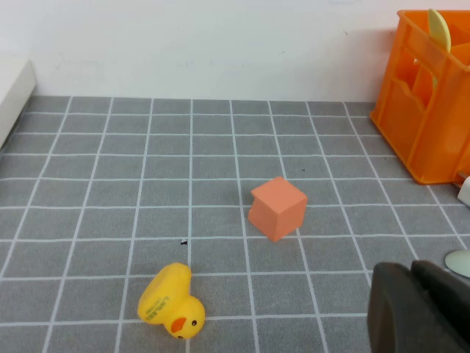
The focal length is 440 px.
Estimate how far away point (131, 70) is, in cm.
54.3
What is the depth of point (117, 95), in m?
0.56
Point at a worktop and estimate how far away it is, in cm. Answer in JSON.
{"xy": [110, 184], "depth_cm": 44.3}
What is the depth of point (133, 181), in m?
0.45
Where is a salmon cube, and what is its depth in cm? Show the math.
Location: (277, 207)
Edge pixels: (259, 230), (293, 186)
Apparent size = √((293 − 259)² + (230 − 186)²) = 56 px
True size ≈ 5.0 cm
Depth = focal length × true size / apparent size = 440 × 5.0 / 56 = 39.3 cm
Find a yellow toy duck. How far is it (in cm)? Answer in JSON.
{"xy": [172, 304], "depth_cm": 30.0}
